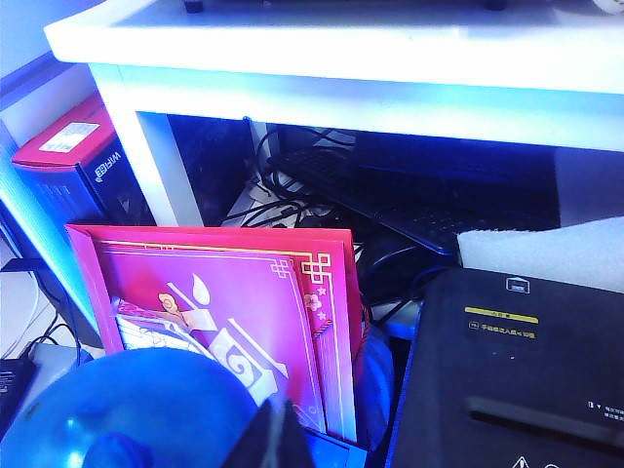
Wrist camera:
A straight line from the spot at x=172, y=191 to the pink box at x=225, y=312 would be 0.187 m long.
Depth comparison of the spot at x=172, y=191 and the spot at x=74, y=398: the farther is the spot at x=172, y=191.
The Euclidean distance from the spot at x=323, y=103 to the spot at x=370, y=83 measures 0.052 m.
